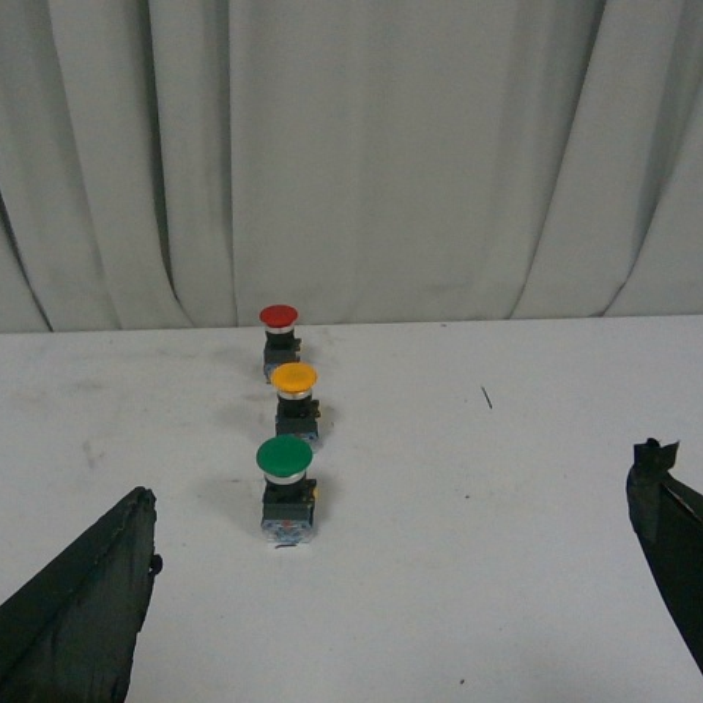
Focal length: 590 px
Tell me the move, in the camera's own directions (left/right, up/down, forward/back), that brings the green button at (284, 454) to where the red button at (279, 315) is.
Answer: Left: 0.017 meters; up: 0.109 meters; forward: 0.176 meters.
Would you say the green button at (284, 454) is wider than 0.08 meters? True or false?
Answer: False.
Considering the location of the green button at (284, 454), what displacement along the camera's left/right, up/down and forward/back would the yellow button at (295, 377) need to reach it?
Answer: Left: 0.003 meters; down: 0.051 meters; back: 0.084 meters.
